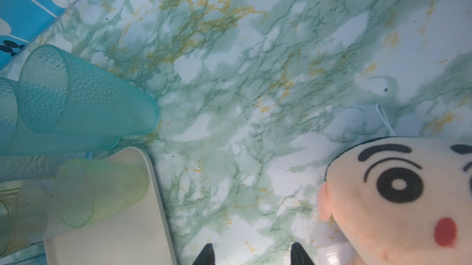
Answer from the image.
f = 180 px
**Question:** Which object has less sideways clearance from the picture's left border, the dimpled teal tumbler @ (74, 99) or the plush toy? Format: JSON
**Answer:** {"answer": "the dimpled teal tumbler"}

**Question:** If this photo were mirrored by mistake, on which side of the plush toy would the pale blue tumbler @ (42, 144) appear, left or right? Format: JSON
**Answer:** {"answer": "right"}

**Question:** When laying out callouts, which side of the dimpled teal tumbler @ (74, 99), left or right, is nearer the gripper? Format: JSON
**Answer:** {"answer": "right"}

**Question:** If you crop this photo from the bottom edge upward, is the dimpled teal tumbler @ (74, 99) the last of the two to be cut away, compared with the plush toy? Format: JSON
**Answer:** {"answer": "yes"}

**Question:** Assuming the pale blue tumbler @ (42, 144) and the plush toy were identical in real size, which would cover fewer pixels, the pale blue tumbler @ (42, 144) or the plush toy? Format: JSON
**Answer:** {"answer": "the pale blue tumbler"}

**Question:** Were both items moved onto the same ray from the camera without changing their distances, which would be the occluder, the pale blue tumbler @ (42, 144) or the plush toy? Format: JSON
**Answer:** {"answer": "the plush toy"}

